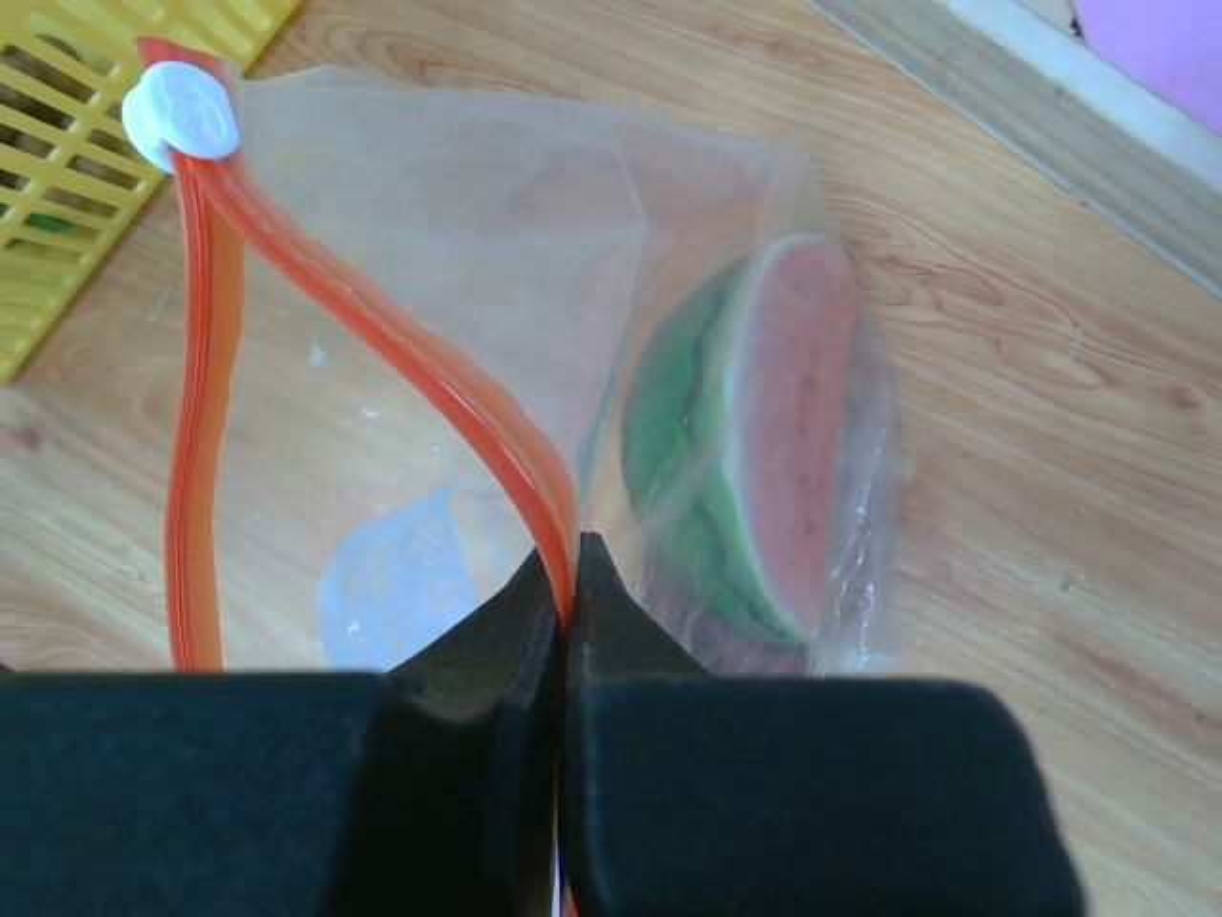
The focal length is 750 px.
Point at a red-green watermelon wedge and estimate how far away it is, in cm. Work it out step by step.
Location: (732, 415)
Opposite edges: (714, 610), (751, 257)
Apparent size = √((751 − 714)² + (610 − 257)²) = 355 px
Real size ≈ 14.8 cm
Distance from the camera = focal length × real size / apparent size = 750 × 14.8 / 355 = 31.3 cm
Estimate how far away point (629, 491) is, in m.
0.327
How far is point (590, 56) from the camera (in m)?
0.345
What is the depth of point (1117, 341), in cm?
30.5
